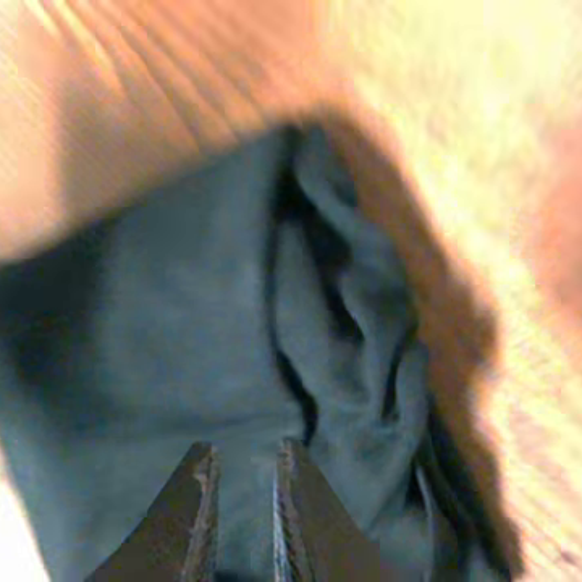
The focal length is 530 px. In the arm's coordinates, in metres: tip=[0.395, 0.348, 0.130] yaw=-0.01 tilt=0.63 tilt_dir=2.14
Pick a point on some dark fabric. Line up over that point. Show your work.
Dark fabric: pixel (209, 322)
Going straight down, the gripper lands at: (360, 401)
Error right in the picture ≈ -0.067 m
Error up in the picture ≈ 0.031 m
Picture right, in the arm's axes = (cos(yaw), sin(yaw)) = (cos(-0.01), sin(-0.01)) = (1.000, -0.010)
Picture up, in the arm's axes = (-sin(yaw), cos(yaw)) = (0.010, 1.000)
Move = error right · picture right + error up · picture up = -0.067 · (1.000, -0.010) + 0.031 · (0.010, 1.000) = (-0.067, 0.032) m
Target = tip + move = (0.395, 0.348) + (-0.067, 0.032) = (0.328, 0.380) m
Length of the move = √((-0.067)² + 0.032²) = 0.074 m
Already lined up (within 0.02 m)? 0.074 ≥ 0.02, so no
